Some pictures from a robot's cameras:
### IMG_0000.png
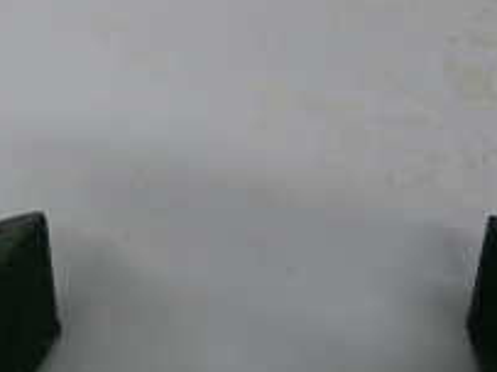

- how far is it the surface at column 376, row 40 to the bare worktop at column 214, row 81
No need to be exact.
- 0.05 meters.
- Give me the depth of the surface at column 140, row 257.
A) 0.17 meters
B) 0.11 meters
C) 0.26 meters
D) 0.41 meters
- B)
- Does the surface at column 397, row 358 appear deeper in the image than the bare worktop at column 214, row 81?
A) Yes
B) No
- B)
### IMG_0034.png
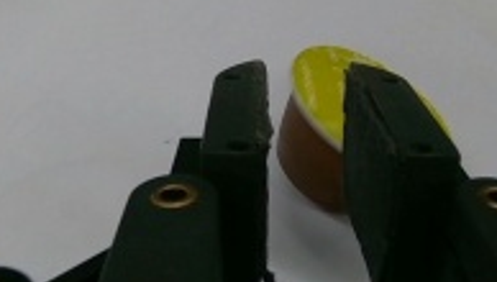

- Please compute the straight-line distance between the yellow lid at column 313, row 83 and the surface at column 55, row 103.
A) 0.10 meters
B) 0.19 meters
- A)
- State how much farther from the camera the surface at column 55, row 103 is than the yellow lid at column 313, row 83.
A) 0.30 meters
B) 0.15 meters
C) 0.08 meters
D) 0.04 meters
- D)
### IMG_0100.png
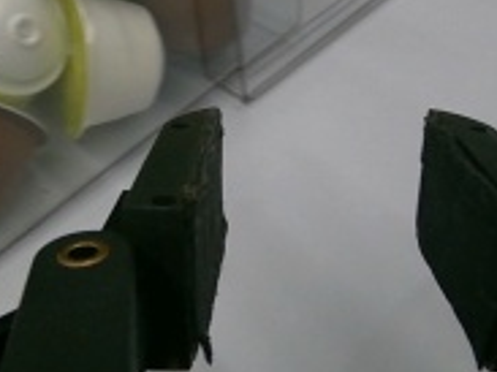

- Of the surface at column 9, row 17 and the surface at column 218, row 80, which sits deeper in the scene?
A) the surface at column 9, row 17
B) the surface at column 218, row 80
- B)
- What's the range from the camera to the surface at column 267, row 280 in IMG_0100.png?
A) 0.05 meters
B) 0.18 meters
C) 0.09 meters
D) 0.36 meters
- B)
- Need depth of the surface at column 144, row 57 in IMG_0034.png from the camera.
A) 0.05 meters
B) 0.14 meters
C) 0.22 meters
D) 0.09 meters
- C)
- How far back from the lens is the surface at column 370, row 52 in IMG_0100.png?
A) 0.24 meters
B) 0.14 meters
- A)
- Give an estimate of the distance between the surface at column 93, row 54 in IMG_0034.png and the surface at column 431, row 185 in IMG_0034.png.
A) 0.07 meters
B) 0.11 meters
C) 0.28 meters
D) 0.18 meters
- D)
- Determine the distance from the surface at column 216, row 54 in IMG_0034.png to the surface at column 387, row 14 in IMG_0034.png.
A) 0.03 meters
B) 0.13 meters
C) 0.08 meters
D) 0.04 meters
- C)
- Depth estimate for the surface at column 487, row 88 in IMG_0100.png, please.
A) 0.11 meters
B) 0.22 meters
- B)
